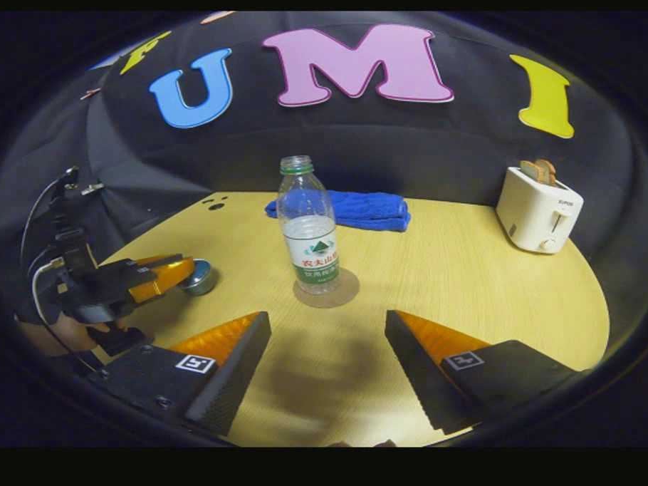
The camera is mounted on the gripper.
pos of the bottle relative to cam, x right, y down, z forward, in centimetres (-2.1, -5.1, 21.3)
